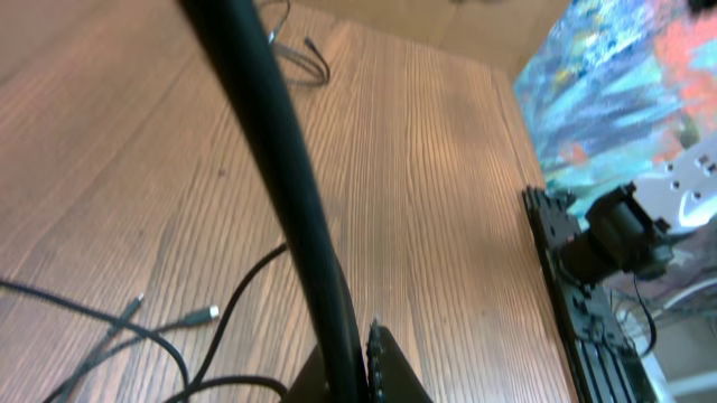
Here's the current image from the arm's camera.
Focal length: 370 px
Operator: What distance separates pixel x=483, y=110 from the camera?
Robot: It's roughly 72.3 centimeters from the lens.
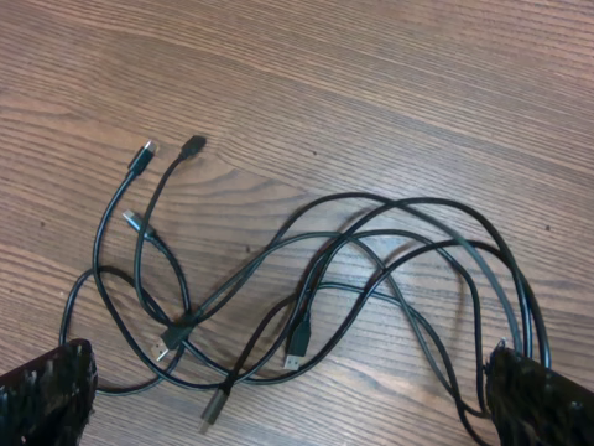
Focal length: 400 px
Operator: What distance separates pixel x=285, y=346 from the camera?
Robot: It's roughly 32.8 centimeters from the lens.
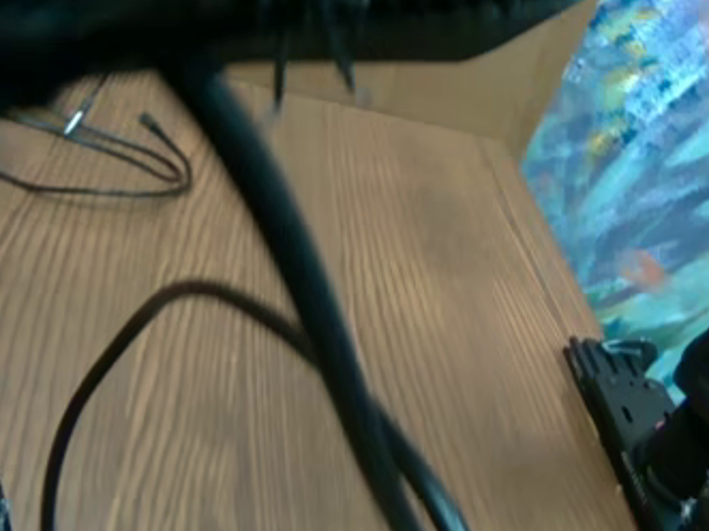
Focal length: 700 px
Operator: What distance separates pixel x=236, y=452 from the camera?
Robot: It's roughly 45.6 centimeters from the lens.
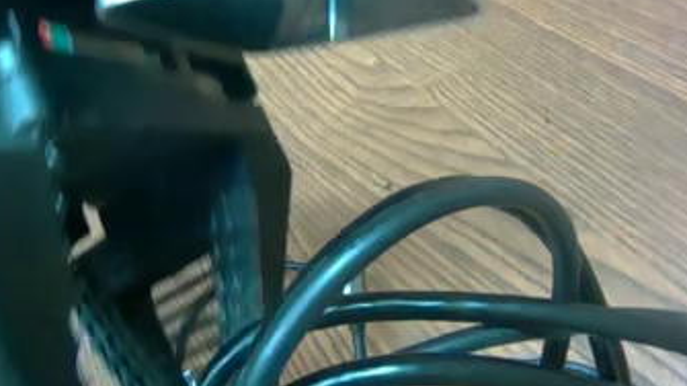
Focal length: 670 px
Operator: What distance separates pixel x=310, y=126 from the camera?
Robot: It's roughly 46.3 centimeters from the lens.
